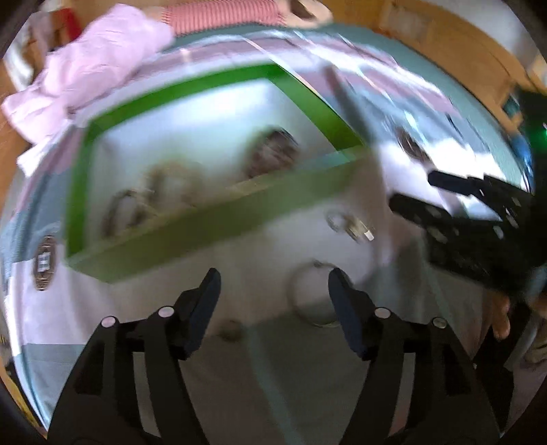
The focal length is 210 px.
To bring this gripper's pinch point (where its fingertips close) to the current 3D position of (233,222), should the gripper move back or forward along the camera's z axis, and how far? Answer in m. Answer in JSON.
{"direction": "forward", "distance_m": 0.038}

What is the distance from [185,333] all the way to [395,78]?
2.244ft

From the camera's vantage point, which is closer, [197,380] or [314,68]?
[197,380]

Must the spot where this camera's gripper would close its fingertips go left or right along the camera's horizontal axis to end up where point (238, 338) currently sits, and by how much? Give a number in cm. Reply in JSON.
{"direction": "left", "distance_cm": 2.8}

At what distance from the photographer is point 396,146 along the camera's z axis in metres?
0.27

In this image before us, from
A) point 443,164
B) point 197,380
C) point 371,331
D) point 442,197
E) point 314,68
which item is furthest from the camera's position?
point 314,68

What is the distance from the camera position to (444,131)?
0.32 m

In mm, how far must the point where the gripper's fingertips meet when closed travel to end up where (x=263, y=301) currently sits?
53

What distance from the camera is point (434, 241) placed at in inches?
3.67

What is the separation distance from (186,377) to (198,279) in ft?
0.30

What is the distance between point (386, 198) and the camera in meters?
0.23

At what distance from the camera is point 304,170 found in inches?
5.80

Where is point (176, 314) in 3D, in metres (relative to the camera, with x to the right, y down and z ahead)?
(-0.039, 0.039, 0.072)

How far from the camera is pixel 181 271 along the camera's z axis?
0.573 feet

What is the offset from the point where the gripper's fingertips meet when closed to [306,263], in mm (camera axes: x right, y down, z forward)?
(30, 7, 56)

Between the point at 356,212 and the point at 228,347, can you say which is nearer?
the point at 228,347

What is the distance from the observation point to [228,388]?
0.13 metres

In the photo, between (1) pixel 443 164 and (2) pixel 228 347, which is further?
(1) pixel 443 164

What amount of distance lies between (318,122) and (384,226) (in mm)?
136

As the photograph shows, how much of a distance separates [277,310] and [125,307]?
0.14 m

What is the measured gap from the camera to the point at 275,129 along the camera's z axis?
22.2 centimetres

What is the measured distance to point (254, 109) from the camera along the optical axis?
11.19 inches

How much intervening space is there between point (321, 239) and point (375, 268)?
63 millimetres

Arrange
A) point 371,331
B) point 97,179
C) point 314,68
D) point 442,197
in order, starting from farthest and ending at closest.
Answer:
point 314,68 → point 442,197 → point 97,179 → point 371,331

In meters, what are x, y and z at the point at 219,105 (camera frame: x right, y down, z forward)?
(-0.078, -0.164, 0.269)

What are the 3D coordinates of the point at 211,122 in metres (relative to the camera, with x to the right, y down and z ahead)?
(-0.087, -0.135, 0.266)

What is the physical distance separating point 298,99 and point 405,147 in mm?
186
